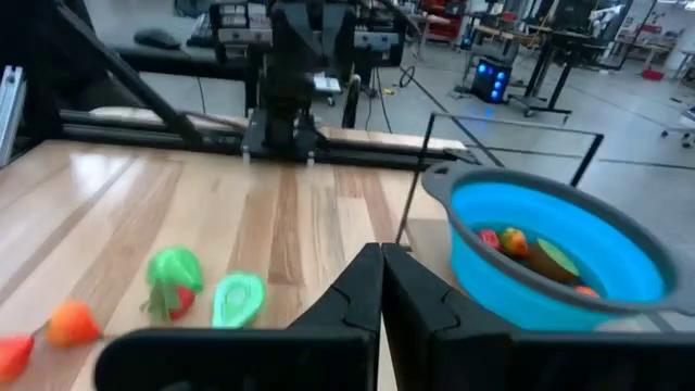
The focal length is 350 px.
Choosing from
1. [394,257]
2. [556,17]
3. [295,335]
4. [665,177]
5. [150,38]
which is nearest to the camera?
[295,335]

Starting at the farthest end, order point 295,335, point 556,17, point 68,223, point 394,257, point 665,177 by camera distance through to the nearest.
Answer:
point 556,17 > point 665,177 > point 68,223 > point 394,257 > point 295,335

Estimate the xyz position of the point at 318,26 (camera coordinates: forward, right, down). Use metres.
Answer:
(0.328, -0.029, -0.159)

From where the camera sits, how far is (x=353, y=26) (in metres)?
0.323

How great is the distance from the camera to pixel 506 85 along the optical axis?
433.0 centimetres

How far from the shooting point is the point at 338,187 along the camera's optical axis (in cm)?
56.6

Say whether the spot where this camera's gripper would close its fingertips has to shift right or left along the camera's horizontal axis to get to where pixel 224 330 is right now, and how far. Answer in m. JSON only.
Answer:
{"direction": "left", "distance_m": 0.023}

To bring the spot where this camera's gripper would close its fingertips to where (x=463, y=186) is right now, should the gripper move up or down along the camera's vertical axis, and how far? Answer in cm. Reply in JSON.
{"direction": "up", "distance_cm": 3.0}

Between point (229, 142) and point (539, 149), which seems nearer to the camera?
point (229, 142)

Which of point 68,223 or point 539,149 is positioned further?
point 539,149

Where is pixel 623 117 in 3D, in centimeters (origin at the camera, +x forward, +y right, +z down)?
(465.0, 363.7, -105.5)

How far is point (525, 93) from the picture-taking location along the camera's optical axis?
4563mm

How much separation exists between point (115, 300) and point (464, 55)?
5710 millimetres

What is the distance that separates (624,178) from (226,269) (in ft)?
12.340

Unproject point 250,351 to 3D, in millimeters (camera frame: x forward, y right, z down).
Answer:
(36, -10, 16)

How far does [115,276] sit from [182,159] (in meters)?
0.263

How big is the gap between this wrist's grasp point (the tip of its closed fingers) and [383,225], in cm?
38.9

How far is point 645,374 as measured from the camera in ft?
0.120

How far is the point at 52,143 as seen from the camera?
54.6 centimetres

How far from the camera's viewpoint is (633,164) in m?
3.435

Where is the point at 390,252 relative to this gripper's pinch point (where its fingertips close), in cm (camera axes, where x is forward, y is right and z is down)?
(-1.2, 0.1, -0.3)

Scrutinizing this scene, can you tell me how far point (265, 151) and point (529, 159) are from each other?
3126 mm

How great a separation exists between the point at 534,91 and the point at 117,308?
202.97 inches

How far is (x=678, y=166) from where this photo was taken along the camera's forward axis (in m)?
3.522

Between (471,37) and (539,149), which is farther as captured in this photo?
(471,37)

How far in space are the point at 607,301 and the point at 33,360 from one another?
42.3 cm

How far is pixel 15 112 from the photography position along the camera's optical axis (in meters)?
0.488
